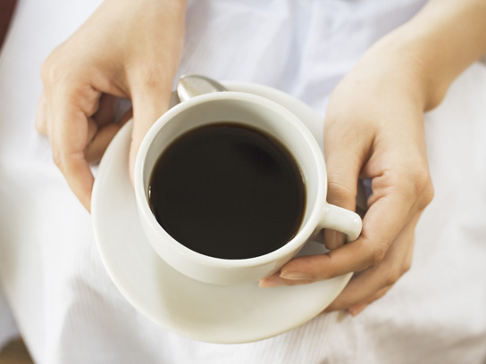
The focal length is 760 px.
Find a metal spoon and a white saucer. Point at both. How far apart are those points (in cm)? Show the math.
Metal spoon: pixel (196, 86), depth ≈ 41.2 cm
White saucer: pixel (185, 291), depth ≈ 40.5 cm
Difference across the image ≈ 11.1 cm
Depth difference = 41.2 − 40.5 = 0.7 cm
Total distance = √(difference across the image² + depth difference²) = √(11.1² + 0.7²) = 11.1 cm
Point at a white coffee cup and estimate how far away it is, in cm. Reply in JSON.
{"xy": [280, 133], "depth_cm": 40.6}
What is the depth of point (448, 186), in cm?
48.1
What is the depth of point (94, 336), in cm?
46.6
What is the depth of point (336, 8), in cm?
49.2
